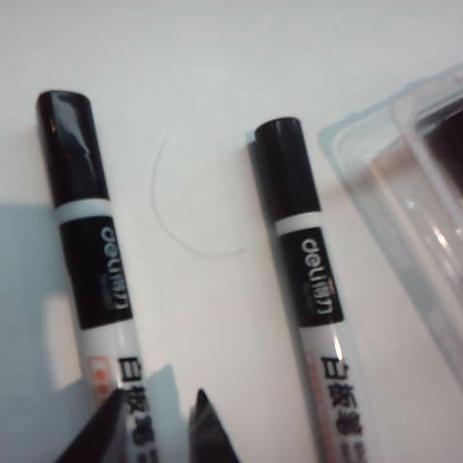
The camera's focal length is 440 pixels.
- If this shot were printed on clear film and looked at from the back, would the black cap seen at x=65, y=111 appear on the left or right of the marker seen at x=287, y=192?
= right
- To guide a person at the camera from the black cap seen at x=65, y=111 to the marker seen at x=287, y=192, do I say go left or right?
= right
